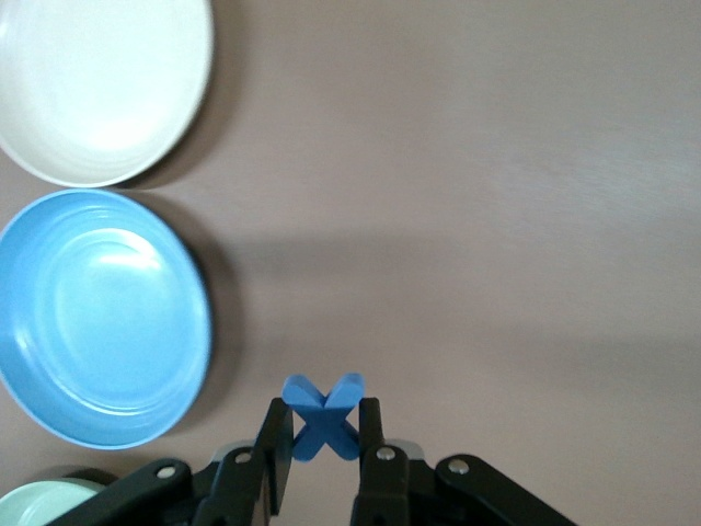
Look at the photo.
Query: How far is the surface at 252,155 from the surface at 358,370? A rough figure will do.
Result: About 0.17 metres.
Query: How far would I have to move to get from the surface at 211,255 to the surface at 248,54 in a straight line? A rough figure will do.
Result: About 0.15 metres.
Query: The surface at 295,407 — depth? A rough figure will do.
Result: About 0.15 metres.
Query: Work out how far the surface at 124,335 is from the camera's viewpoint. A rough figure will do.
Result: About 0.34 metres.
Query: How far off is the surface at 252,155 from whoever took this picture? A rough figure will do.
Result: About 0.30 metres.
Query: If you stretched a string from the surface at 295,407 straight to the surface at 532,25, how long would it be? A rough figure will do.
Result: About 0.26 metres.
